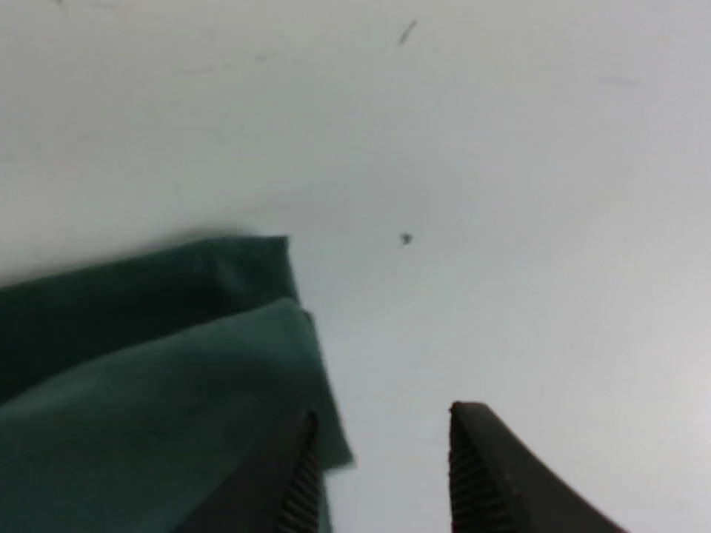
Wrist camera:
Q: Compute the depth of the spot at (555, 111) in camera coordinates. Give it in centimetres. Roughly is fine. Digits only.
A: 18
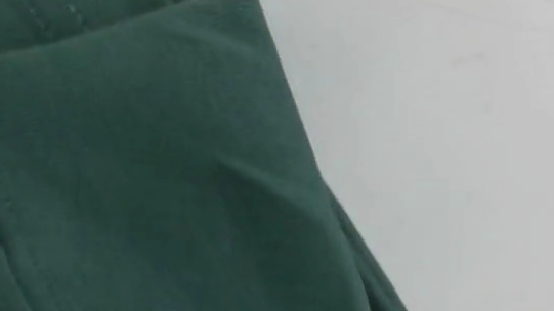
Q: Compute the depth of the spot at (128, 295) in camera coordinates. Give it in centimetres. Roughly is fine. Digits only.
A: 17
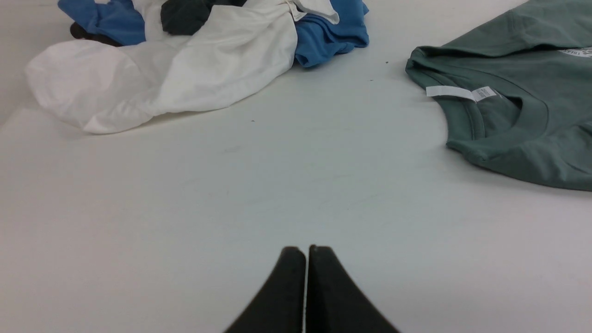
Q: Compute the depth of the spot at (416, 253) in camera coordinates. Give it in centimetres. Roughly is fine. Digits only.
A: 28
